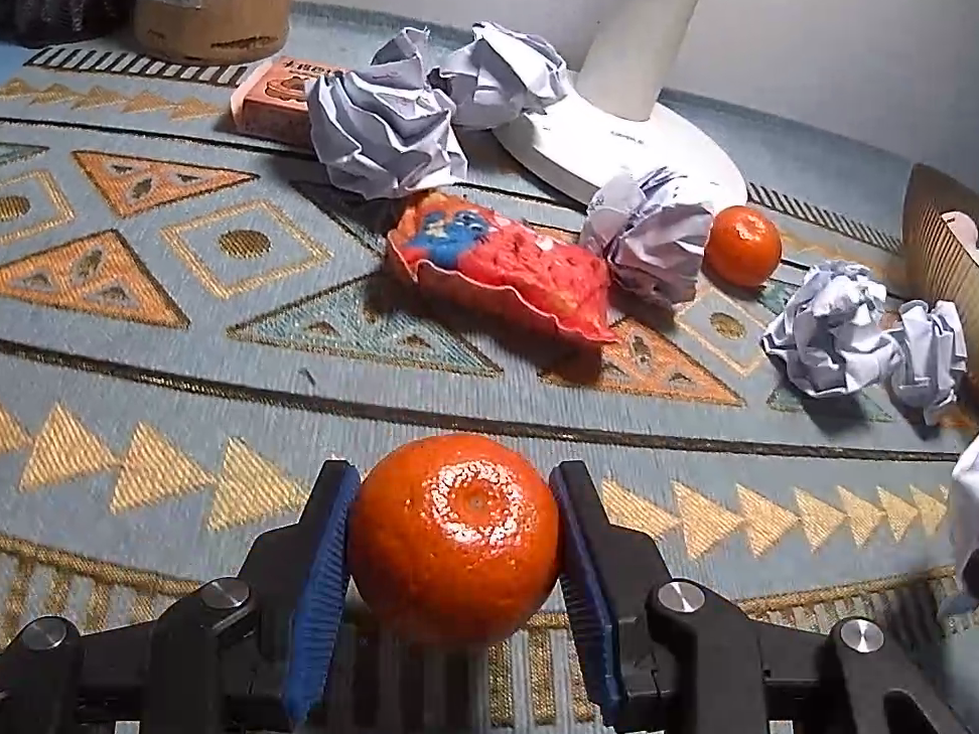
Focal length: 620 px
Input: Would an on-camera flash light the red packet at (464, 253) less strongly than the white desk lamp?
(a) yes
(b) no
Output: b
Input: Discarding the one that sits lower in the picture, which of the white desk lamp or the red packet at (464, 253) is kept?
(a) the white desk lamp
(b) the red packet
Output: a
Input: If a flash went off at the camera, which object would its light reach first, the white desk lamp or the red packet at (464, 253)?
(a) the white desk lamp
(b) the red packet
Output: b
